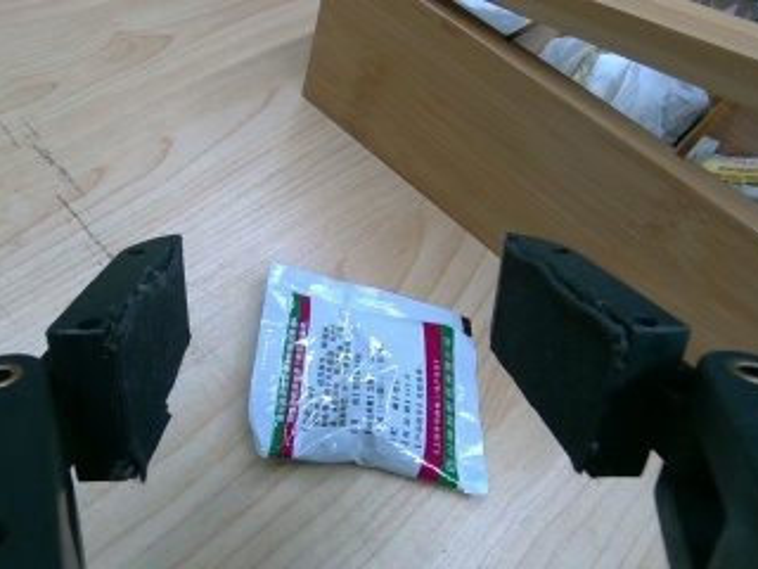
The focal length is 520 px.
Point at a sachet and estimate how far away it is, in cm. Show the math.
Pixel: (363, 380)
Endpoints: (257, 357), (478, 400)
Span in pixels = √((478 − 257)² + (400 − 357)²) = 225 px
Actual span ≈ 8.0 cm
Depth = focal length × actual span / span in pixels = 520 × 8.0 / 225 = 18.5 cm
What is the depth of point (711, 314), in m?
0.17
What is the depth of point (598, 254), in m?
0.19
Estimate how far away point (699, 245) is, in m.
0.16
